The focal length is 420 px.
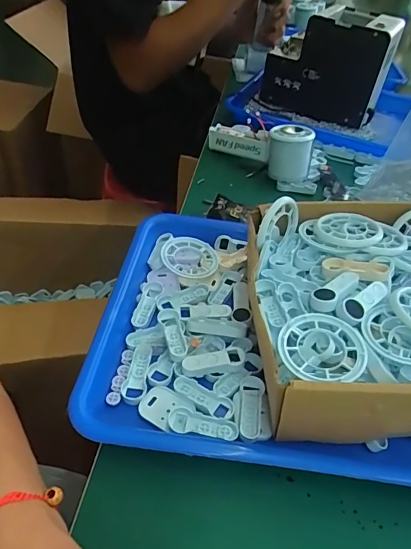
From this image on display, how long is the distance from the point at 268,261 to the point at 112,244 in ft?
1.90

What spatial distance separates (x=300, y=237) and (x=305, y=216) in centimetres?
2.8

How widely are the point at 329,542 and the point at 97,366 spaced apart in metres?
0.20

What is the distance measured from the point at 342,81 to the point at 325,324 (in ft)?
1.73

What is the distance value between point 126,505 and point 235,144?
1.491 feet

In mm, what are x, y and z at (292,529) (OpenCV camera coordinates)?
(58, 171, 278)

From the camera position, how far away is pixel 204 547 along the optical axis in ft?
0.92

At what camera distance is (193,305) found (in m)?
0.38

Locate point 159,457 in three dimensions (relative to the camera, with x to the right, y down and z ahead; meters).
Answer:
(-0.033, 0.129, 0.295)

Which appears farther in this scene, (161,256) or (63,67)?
(63,67)

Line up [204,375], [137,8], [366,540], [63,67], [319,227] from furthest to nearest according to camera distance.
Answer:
[63,67], [137,8], [319,227], [204,375], [366,540]

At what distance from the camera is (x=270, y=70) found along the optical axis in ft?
2.35

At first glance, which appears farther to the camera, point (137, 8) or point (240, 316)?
point (137, 8)

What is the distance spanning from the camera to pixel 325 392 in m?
0.25

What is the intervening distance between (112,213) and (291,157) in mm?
466

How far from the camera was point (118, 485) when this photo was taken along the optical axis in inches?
11.42

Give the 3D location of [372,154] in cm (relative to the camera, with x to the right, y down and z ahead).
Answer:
(24.2, -17.3, 61.4)

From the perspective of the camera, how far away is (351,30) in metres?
0.61

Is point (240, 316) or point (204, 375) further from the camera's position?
point (240, 316)

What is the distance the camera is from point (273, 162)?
561mm

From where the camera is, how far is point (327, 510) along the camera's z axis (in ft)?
0.91

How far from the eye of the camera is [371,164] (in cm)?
59.5

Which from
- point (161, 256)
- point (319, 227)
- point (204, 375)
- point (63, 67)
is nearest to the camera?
point (204, 375)
